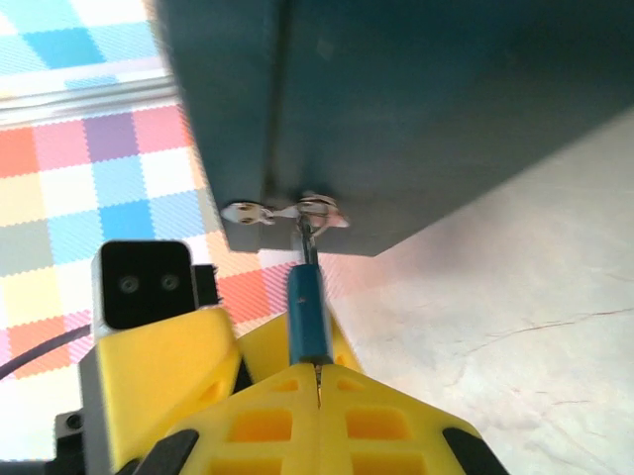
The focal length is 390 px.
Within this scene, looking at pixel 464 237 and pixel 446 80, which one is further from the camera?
pixel 464 237

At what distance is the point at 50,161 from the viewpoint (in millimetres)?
703

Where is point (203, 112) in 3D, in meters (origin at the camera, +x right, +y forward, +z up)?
(-0.019, 0.069, 0.023)

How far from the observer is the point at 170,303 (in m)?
0.186

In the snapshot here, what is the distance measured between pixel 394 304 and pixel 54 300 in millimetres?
631

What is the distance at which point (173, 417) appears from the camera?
0.293ft

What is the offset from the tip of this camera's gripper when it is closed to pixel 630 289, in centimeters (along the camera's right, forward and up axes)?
(9.0, 1.8, 2.1)

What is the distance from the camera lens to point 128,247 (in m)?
0.183

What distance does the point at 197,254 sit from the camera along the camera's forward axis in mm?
719

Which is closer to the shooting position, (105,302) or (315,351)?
(315,351)

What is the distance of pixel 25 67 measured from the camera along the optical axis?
630 mm

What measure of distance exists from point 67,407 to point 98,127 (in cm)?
49.7

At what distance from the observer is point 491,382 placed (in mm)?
190

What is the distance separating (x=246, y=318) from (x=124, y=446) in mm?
639

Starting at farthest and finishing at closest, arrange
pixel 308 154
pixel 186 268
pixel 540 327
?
pixel 186 268 → pixel 540 327 → pixel 308 154

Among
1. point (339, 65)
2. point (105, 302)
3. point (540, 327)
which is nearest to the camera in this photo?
point (339, 65)

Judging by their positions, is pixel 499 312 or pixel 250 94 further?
pixel 499 312

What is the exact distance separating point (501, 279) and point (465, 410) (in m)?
0.100

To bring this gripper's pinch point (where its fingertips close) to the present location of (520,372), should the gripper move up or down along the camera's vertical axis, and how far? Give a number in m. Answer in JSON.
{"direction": "down", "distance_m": 0.023}

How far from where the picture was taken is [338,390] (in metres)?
0.077

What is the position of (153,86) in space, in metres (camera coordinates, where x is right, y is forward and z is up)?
(-0.301, 0.730, 0.288)

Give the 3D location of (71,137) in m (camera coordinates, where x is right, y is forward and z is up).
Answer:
(-0.447, 0.716, 0.189)

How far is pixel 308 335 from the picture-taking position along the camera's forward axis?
9.1 cm

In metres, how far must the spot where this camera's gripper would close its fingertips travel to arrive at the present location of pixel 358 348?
0.363

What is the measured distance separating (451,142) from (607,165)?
63mm

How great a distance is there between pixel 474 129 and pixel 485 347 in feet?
0.483

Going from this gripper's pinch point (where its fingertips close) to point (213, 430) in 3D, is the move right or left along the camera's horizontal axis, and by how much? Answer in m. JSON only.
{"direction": "left", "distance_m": 0.018}
